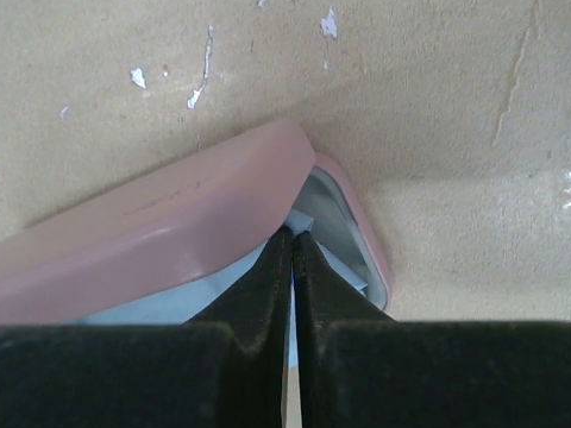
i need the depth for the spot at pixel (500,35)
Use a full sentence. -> The range from the camera to the spot at pixel (500,35) is 0.133 m.
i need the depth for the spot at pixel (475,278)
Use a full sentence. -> The range from the camera to the spot at pixel (475,278) is 0.171 m.
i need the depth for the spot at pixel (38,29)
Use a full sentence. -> The range from the camera to the spot at pixel (38,29) is 0.168 m.
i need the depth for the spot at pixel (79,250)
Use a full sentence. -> The range from the camera to the spot at pixel (79,250) is 0.106 m.
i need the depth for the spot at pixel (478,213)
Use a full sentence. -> The range from the camera to the spot at pixel (478,213) is 0.160 m.
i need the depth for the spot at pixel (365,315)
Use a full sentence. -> The range from the camera to the spot at pixel (365,315) is 0.084 m.
